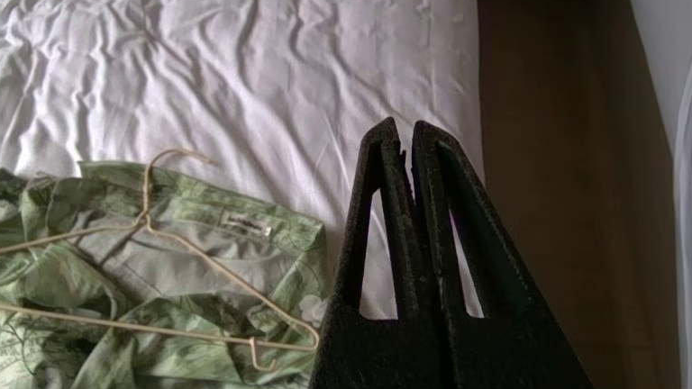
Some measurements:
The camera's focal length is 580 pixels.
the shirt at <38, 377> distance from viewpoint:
20.7 inches.
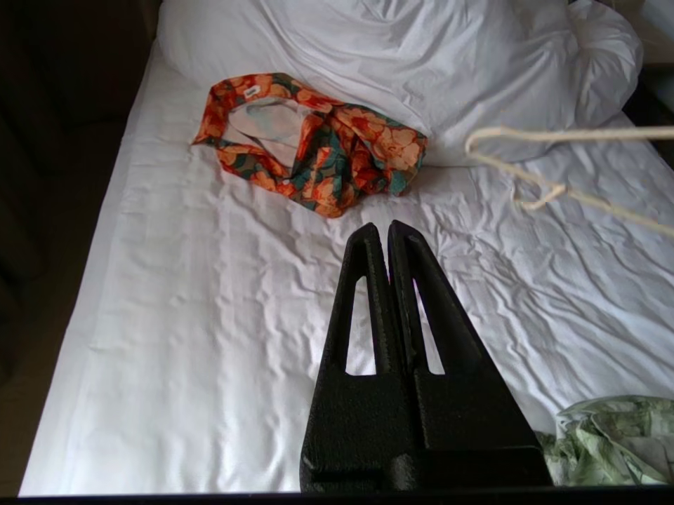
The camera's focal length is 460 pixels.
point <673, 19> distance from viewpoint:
61.0 inches.
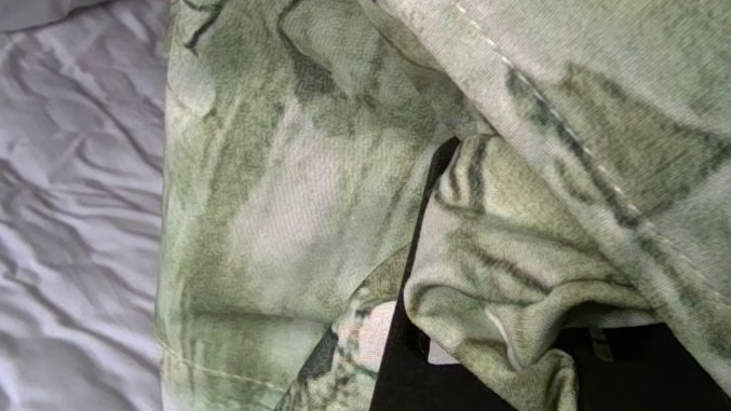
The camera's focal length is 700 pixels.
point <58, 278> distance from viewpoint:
24.2 inches.
